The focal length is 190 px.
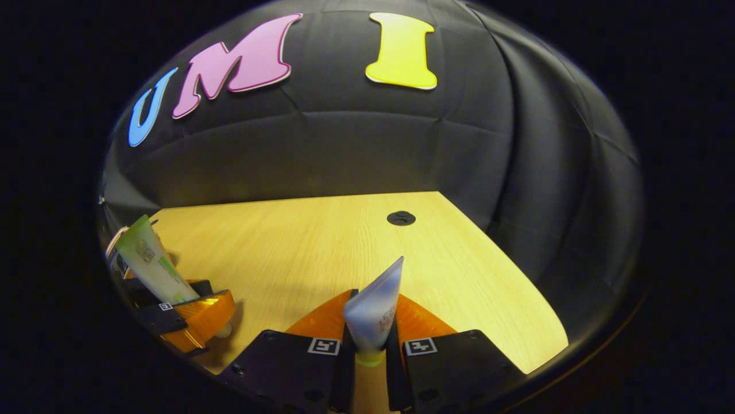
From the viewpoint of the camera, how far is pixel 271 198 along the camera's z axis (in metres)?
0.44

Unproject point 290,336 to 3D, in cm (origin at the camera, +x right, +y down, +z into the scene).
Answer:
(-3.9, 7.0, 6.6)

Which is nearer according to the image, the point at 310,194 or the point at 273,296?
the point at 273,296

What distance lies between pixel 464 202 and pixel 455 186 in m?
0.07

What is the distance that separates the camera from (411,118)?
35.0 centimetres

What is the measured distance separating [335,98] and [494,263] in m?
0.43

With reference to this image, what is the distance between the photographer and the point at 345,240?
11.42 inches

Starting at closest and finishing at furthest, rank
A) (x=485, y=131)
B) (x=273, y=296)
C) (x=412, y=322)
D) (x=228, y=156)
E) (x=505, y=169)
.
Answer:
(x=412, y=322), (x=273, y=296), (x=228, y=156), (x=485, y=131), (x=505, y=169)

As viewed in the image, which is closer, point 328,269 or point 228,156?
point 328,269

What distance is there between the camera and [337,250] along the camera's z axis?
267 mm

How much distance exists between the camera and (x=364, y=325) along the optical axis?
72 millimetres

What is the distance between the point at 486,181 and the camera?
457 mm

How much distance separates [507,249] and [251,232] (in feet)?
2.31

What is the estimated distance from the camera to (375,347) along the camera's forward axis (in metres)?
0.07

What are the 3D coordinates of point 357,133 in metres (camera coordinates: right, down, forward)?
(-0.023, -0.192, 0.360)

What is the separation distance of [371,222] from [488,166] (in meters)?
0.39

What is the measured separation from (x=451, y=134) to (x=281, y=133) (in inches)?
15.45

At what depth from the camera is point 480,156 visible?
1.361 feet

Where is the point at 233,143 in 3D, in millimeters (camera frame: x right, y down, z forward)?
(-320, -185, 321)

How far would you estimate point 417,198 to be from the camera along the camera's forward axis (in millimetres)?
436

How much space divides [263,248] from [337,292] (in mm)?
165

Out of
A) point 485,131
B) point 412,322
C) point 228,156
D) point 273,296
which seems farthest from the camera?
point 485,131
